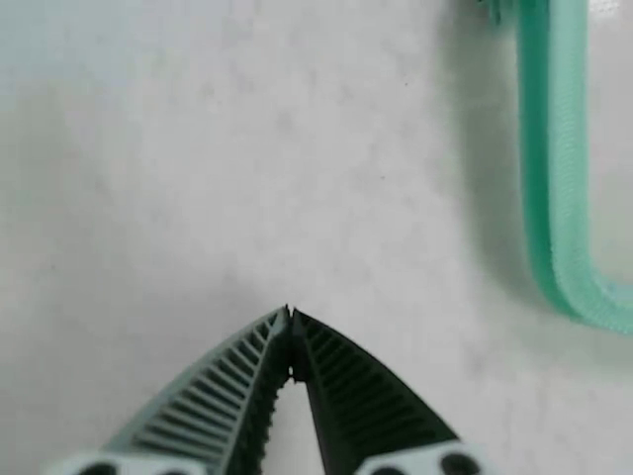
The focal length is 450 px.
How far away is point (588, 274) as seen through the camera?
138mm

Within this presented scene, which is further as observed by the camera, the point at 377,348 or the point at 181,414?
the point at 377,348

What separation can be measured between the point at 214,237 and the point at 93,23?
0.097 meters

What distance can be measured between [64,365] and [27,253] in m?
0.041

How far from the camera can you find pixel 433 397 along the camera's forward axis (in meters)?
0.146

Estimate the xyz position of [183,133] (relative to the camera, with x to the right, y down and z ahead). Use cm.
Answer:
(-4.9, -3.8, 16.3)

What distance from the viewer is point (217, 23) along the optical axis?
170mm

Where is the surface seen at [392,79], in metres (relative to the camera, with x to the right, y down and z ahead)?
(0.028, -0.058, 0.165)

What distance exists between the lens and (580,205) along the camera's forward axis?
13.8 cm

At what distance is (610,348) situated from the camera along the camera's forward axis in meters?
0.143

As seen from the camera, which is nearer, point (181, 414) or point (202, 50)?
point (181, 414)

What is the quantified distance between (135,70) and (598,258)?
17.6 cm

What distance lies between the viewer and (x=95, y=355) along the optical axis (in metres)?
0.150

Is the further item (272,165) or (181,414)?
(272,165)

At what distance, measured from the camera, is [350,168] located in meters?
0.159

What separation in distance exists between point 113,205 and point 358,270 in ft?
0.294

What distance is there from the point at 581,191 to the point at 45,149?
18.2 centimetres

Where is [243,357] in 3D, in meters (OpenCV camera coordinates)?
(-0.017, 0.028, 0.105)

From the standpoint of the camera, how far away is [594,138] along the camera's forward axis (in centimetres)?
15.4

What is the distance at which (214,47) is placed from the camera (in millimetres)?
168

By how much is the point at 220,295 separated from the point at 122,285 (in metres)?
0.034
